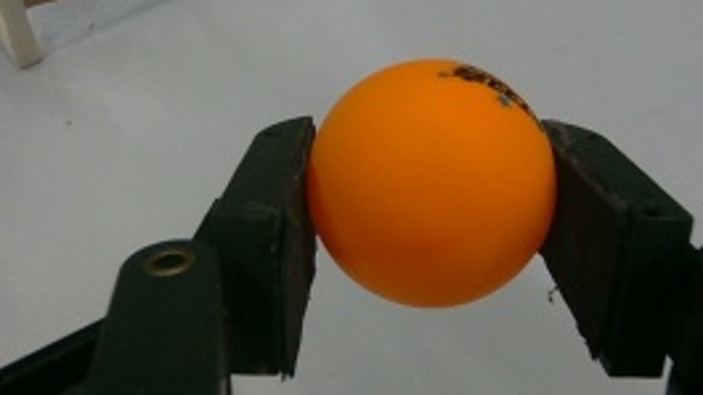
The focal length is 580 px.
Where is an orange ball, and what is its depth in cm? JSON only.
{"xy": [431, 165], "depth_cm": 6.7}
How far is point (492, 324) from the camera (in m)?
0.215
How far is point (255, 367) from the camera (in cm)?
6.9
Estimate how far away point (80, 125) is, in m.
0.239
